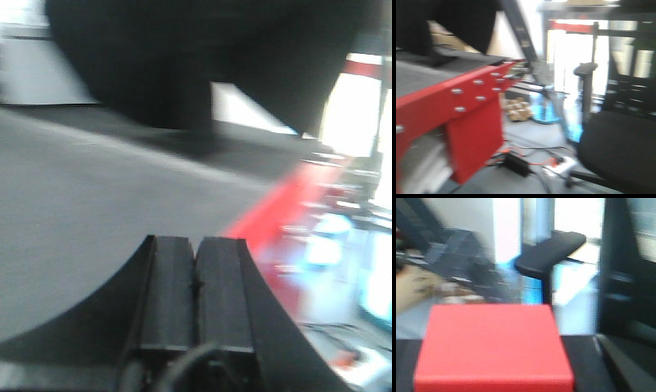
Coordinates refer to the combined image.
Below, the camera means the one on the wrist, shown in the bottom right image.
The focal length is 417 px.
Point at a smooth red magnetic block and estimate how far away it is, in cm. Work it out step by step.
Location: (493, 386)
Endpoints: (414, 385), (573, 385)
Size in the image = 573 - 414 = 159 px
Physical size ≈ 3.3 cm
Distance from the camera = focal length * physical size / size in the image = 417 * 3.3 / 159 = 8.7 cm
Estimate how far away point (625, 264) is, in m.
1.00
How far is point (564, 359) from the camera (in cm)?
9.4
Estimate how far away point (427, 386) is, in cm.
8.8
